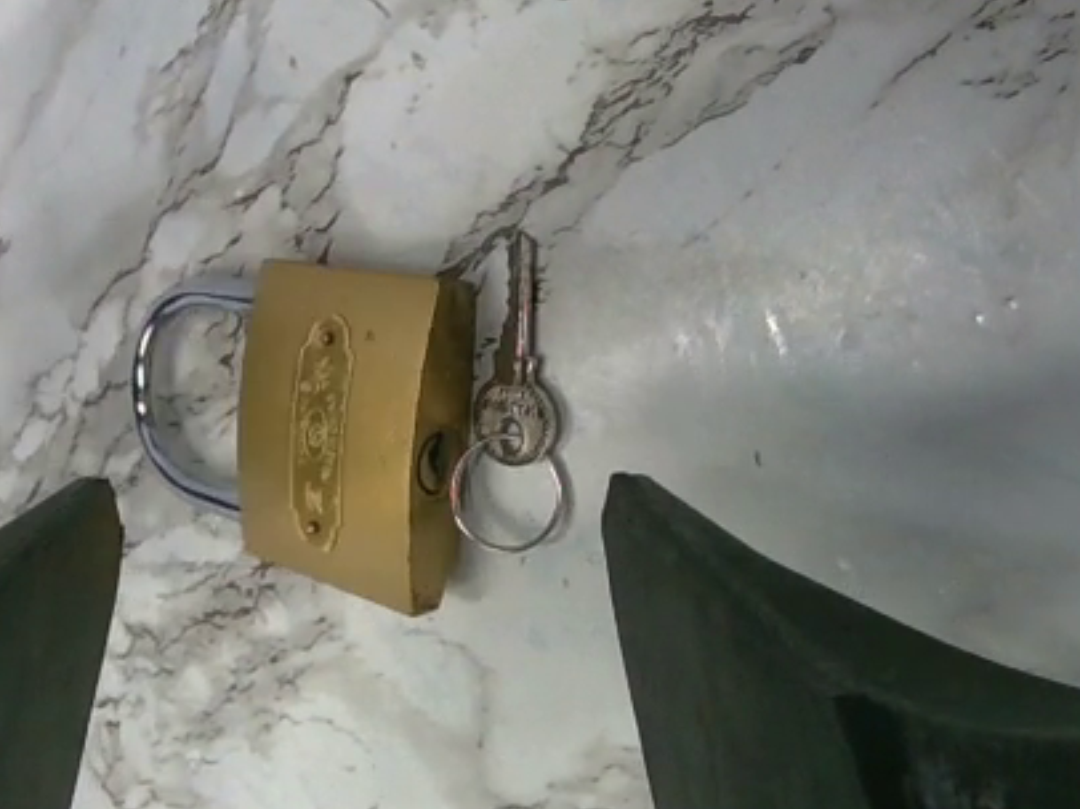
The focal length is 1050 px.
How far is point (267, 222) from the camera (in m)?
0.24
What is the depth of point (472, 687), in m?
0.22
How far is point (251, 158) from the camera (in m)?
0.24
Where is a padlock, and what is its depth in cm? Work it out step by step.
Location: (357, 357)
Edges: (286, 566), (311, 263)
Apparent size = √((311 − 286)² + (566 − 263)²) = 304 px
Actual size ≈ 6.5 cm
Depth = focal length × actual size / apparent size = 1050 × 6.5 / 304 = 22.5 cm
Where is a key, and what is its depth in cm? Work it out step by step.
Location: (517, 419)
Edges: (516, 235), (516, 464)
Apparent size = 464 − 235 = 229 px
Actual size ≈ 4.4 cm
Depth = focal length × actual size / apparent size = 1050 × 4.4 / 229 = 20.2 cm
